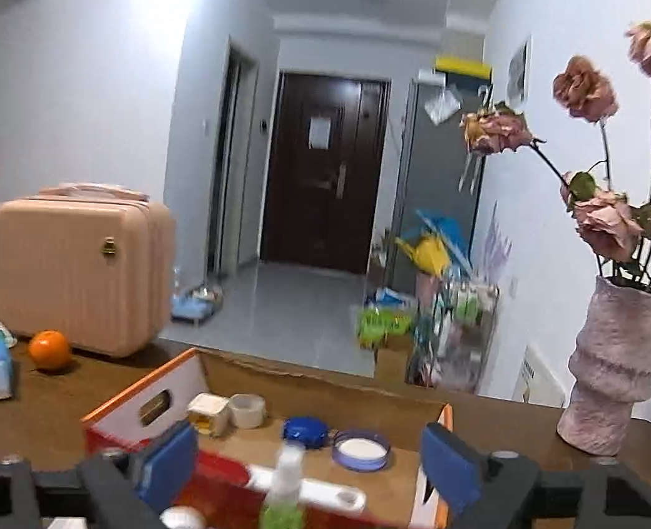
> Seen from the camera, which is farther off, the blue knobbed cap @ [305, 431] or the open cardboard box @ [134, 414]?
the blue knobbed cap
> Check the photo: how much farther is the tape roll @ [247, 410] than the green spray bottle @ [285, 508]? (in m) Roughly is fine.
0.25m
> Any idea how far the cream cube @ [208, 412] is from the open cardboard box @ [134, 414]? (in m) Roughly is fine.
0.09m
